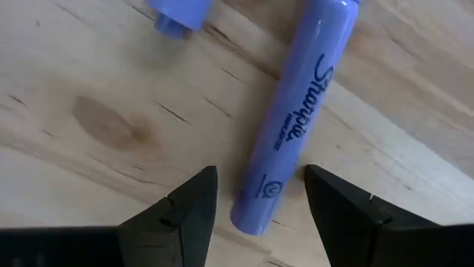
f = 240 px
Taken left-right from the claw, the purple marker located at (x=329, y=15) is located 0.7 inches right.
